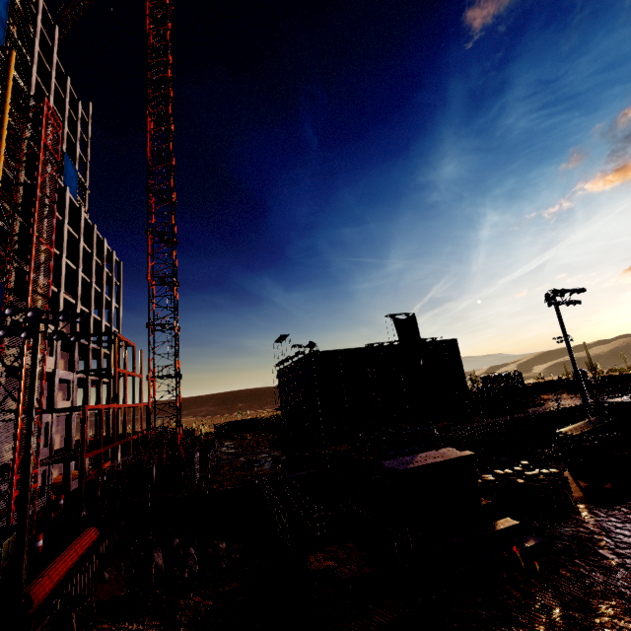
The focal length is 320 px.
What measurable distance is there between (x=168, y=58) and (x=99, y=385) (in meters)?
41.9

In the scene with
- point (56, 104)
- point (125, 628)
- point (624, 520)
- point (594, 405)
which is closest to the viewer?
point (125, 628)

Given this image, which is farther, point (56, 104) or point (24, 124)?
point (56, 104)

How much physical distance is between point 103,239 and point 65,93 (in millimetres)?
21634

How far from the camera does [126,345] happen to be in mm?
39625

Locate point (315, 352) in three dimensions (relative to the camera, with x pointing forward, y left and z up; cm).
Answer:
(3167, -5, -371)

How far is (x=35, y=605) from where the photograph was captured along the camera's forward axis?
1195cm

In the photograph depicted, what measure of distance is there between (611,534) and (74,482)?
140ft

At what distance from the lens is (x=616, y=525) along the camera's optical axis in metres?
12.6

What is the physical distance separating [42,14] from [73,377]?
159ft

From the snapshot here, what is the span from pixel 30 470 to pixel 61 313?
238 inches

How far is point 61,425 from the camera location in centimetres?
3894

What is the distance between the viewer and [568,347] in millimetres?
20984

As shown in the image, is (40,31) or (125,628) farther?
(40,31)

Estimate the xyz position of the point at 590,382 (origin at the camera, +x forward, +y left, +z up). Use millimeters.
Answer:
(49375, -42972, -10415)

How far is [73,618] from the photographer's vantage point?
9992mm

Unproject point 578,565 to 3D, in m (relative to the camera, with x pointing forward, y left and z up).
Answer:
(10.59, -8.82, -8.39)

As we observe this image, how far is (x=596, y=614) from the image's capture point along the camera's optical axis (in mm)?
8500

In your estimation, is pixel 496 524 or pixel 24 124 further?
pixel 24 124

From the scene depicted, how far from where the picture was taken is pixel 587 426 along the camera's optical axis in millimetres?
16000

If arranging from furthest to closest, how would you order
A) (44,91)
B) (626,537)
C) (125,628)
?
(44,91) → (626,537) → (125,628)

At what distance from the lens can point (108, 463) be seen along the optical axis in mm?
38875

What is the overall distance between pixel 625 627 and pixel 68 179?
5683 centimetres
